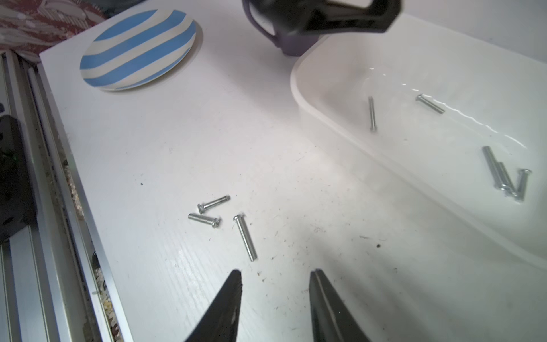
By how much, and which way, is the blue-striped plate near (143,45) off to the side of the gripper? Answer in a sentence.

Measured left/right from the fingertips, the blue-striped plate near (143,45) sits 232 mm left.

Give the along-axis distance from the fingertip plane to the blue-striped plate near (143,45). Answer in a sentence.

The axial distance from the jaws to the blue-striped plate near (143,45) is 326 mm.

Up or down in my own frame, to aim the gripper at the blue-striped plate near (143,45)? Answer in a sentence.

To aim directly at the blue-striped plate near (143,45), the end effector must shift, in its own frame, up.

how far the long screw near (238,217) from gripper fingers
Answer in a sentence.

Measured at the fingertips, my distance to the long screw near (238,217) is 104 mm.

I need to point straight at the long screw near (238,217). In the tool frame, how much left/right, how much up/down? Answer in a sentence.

The alignment correction needed for the long screw near (238,217) in the gripper's own frame is 37 mm left and 38 mm down.

